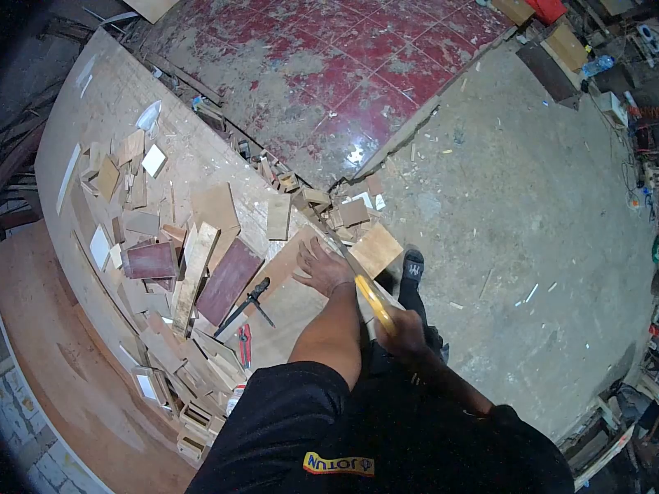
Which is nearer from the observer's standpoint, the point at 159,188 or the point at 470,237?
the point at 159,188

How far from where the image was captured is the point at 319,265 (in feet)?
1.924

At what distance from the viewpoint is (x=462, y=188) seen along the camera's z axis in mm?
1230

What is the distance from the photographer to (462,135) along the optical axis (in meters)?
1.162

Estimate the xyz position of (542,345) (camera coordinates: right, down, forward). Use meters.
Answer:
(1.649, 0.764, 1.334)

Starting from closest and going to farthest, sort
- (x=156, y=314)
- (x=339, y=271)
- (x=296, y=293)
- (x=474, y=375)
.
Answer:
(x=339, y=271), (x=296, y=293), (x=156, y=314), (x=474, y=375)

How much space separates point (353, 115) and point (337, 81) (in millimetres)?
219

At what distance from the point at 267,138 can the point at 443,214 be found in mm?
1012

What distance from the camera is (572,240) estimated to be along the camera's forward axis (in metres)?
1.195

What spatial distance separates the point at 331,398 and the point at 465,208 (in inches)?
51.37

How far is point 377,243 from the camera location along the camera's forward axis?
2.000 ft

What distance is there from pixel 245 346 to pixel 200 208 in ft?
1.343

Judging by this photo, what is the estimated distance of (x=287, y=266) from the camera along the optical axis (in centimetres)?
64.1

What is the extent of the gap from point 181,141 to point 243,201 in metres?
0.301

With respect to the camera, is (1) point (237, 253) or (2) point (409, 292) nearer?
(1) point (237, 253)

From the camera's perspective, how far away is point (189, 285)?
0.647 metres

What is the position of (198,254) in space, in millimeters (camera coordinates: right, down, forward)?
(-359, 18, 628)

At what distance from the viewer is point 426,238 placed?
51.31 inches

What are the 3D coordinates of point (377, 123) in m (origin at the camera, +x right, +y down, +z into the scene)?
(0.220, -0.598, 1.104)

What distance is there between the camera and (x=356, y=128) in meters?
1.129

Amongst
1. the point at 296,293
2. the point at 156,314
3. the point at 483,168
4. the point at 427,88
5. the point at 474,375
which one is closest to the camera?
the point at 296,293

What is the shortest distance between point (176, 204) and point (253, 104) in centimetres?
81.1

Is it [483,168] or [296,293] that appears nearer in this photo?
[296,293]
